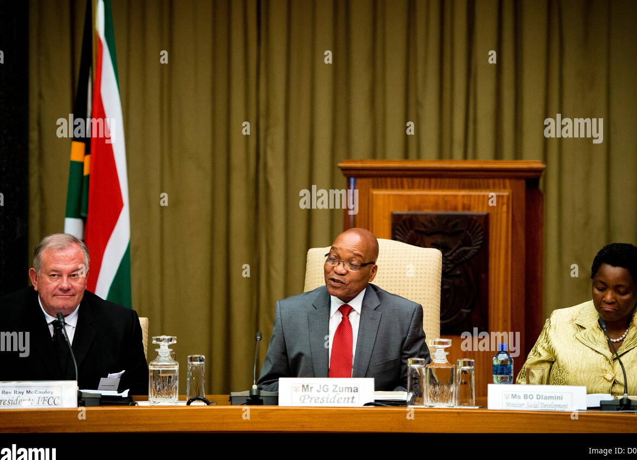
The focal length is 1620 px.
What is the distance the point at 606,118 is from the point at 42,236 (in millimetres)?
3851

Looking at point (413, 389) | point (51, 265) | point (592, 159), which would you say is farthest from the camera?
point (592, 159)

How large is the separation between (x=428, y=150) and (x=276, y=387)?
18.1 feet

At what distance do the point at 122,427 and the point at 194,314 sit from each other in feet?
22.5

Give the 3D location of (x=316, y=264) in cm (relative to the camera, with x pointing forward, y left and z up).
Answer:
(670, 1, -14)

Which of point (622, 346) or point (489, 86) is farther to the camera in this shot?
point (489, 86)

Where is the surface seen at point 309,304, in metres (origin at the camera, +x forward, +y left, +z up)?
(5.99, 0.03, -0.28)

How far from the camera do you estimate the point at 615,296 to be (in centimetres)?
570

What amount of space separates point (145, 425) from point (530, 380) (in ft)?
4.23

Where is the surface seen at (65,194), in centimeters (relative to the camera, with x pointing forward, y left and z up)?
(1092, 171, 24)

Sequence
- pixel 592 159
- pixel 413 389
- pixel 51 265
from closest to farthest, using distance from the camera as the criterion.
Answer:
pixel 413 389 < pixel 51 265 < pixel 592 159

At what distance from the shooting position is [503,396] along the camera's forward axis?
4.25 metres

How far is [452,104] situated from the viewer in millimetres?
10797

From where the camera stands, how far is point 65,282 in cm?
556

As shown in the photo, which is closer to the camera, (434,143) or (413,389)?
(413,389)

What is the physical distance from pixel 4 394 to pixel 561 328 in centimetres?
245

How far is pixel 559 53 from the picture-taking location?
1071 centimetres

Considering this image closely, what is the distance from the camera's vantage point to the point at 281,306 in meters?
5.98

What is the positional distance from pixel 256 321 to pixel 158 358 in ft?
20.3

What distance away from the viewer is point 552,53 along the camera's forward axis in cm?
1071

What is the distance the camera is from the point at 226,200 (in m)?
11.0

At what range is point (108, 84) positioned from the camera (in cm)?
788

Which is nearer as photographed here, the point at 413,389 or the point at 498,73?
the point at 413,389
